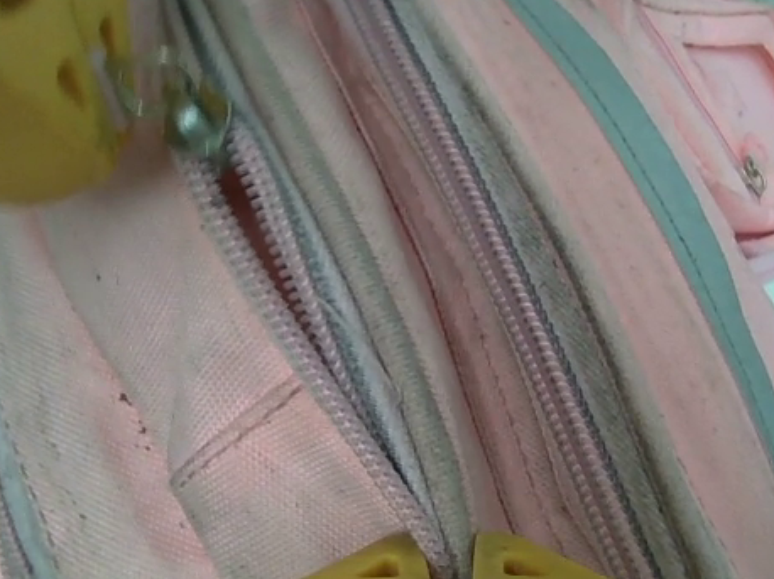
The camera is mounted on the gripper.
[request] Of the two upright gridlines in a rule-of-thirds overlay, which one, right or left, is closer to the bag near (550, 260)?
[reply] right
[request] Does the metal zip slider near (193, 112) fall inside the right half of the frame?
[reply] no
